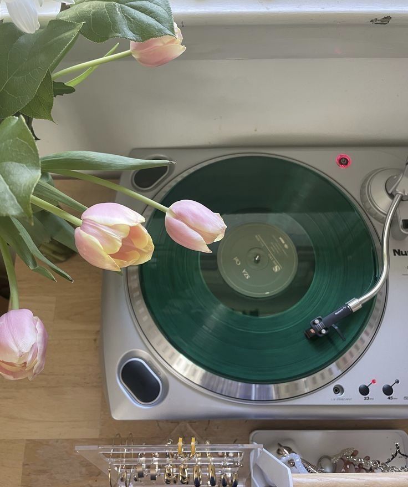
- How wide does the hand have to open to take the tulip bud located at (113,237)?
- 2.1 in.
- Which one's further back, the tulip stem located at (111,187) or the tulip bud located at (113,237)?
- The tulip stem.
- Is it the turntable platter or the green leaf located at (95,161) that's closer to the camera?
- The green leaf.
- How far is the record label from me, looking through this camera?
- 33.1 in.
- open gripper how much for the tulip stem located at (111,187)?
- 0.2 in.
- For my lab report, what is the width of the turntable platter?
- 12.4 in.
